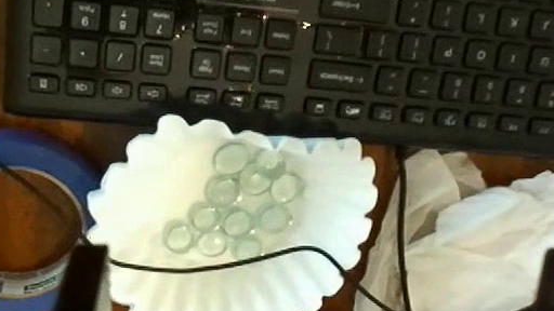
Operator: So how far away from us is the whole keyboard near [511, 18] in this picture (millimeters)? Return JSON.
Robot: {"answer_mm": 452}
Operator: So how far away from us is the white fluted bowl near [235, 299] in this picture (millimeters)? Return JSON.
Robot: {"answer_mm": 471}
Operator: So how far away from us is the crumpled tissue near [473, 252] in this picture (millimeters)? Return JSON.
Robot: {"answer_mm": 502}
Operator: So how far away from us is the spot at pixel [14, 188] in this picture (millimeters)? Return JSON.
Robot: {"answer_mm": 432}
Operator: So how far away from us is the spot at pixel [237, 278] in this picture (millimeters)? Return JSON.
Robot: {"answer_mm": 474}
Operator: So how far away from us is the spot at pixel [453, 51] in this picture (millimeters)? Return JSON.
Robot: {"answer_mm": 450}
